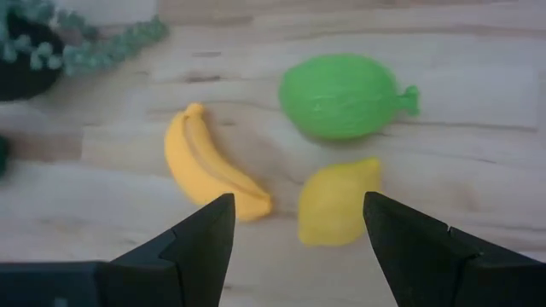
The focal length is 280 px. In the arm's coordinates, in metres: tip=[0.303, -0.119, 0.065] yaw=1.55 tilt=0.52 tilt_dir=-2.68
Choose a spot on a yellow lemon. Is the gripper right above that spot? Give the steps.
Yellow lemon: at (336, 202)
Where the gripper would land: (314, 196)
Offset right in the picture ≈ 0.012 m
Offset up in the picture ≈ -0.004 m
Picture right, in the arm's axes = (cos(yaw), sin(yaw)) = (cos(1.55), sin(1.55)) = (0.021, 1.000)
Picture up, in the arm's axes = (-sin(yaw), cos(yaw)) = (-1.000, 0.021)
Move = offset right × picture right + offset up × picture up = 0.012 × (0.021, 1.000) + (-0.004) × (-1.000, 0.021) = (0.004, 0.012) m
Goal = tip + move = (0.303, -0.119) + (0.004, 0.012) = (0.307, -0.107) m
Length of the move = √(0.004² + 0.012²) = 0.013 m
Lined up (within 0.02 m)? 0.013 < 0.02, so yes
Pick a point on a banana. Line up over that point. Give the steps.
Banana: at (213, 166)
Where the gripper would land: (314, 196)
Offset right in the picture ≈ -0.065 m
Offset up in the picture ≈ 0.017 m
Picture right, in the arm's axes = (cos(yaw), sin(yaw)) = (cos(1.55), sin(1.55)) = (0.021, 1.000)
Picture up, in the arm's axes = (-sin(yaw), cos(yaw)) = (-1.000, 0.021)
Move = offset right × picture right + offset up × picture up = -0.065 × (0.021, 1.000) + 0.017 × (-1.000, 0.021) = (-0.018, -0.065) m
Goal = tip + move = (0.303, -0.119) + (-0.018, -0.065) = (0.285, -0.184) m
Length of the move = √((-0.018)² + (-0.065)²) = 0.067 m
Lined up before the move (within 0.02 m)? 0.067 ≥ 0.02, so no
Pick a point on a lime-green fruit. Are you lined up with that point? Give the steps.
Lime-green fruit: at (346, 96)
Where the gripper would land: (314, 196)
Offset right in the picture ≈ 0.019 m
Offset up in the picture ≈ 0.052 m
Picture right, in the arm's axes = (cos(yaw), sin(yaw)) = (cos(1.55), sin(1.55)) = (0.021, 1.000)
Picture up, in the arm's axes = (-sin(yaw), cos(yaw)) = (-1.000, 0.021)
Move = offset right × picture right + offset up × picture up = 0.019 × (0.021, 1.000) + 0.052 × (-1.000, 0.021) = (-0.052, 0.020) m
Goal = tip + move = (0.303, -0.119) + (-0.052, 0.020) = (0.251, -0.099) m
Length of the move = √((-0.052)² + 0.020²) = 0.056 m
Lined up (within 0.02 m)? 0.056 ≥ 0.02, so no
